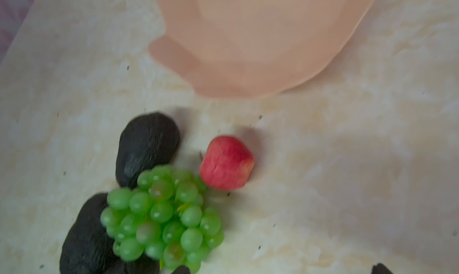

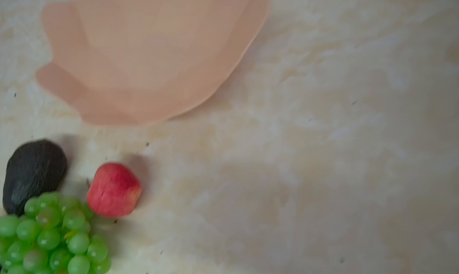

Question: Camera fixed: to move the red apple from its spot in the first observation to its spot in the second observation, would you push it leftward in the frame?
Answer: yes

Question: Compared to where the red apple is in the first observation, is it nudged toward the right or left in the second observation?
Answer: left

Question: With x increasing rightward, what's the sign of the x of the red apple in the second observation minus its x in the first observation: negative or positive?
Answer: negative

